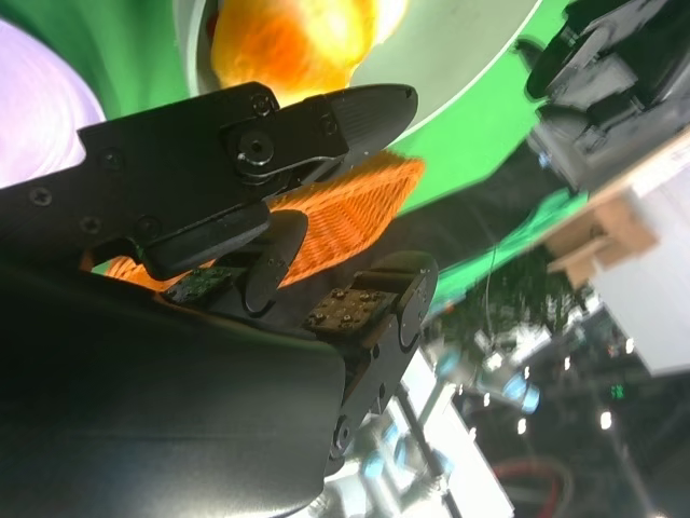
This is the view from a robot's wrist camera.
Could you tell me how far apart pixel (x=431, y=381) and pixel (x=611, y=291) really are (metres)? Format: JSON
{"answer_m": 1.19}

Based on this photo, what's the distance between pixel (x=440, y=37) and pixel (x=539, y=301) (metres)? Format: JSON
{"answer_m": 4.01}

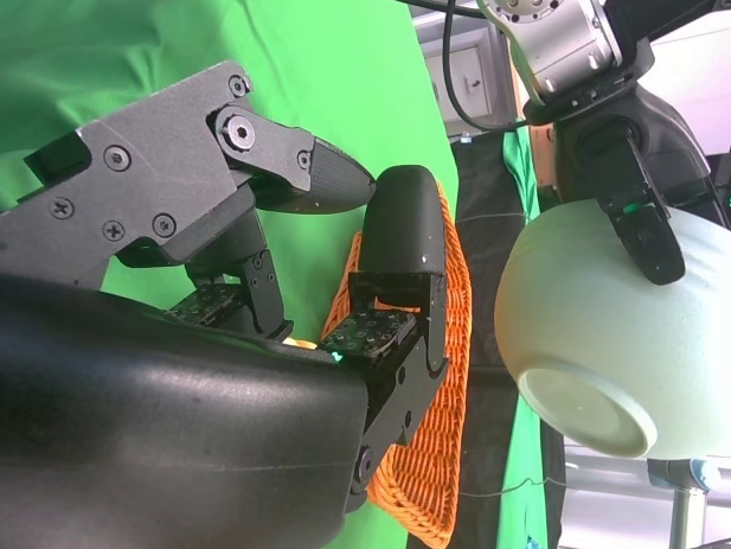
Could you tell me how far apart pixel (x=591, y=46) and pixel (x=52, y=110) really are (metres)? Format: JSON
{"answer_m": 0.29}

Based on this photo, what's the distance between pixel (x=726, y=48) and pixel (x=282, y=18) (metres)? Format: JSON
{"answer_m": 2.34}

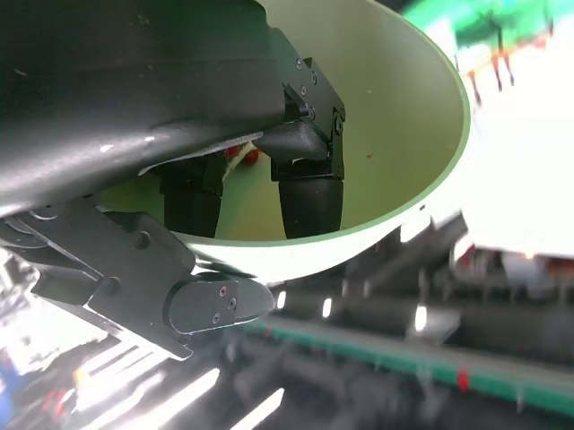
Could you tell me how far apart pixel (x=254, y=381) and pixel (x=181, y=259) really are (metres)? Format: JSON
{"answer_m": 5.08}

Based on this photo, what's the distance between pixel (x=364, y=156) and pixel (x=433, y=395) (metres)? Format: JSON
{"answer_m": 3.89}

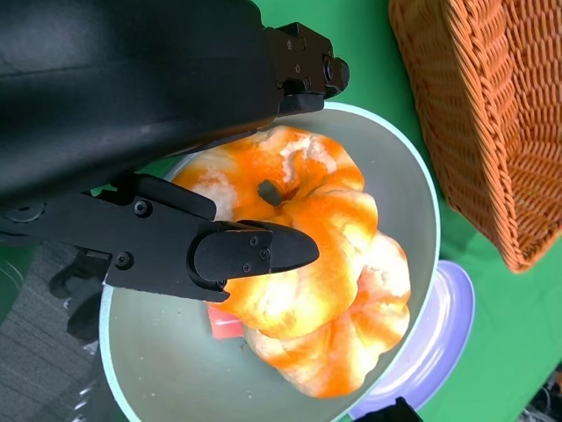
Could you tell me how far apart pixel (x=139, y=37) and pixel (x=98, y=163) really are (metres)? Format: JSON
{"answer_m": 0.03}

Based on this photo, what's the distance between pixel (x=299, y=366) and pixel (x=288, y=184) (metres)? Format: JSON
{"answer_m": 0.10}

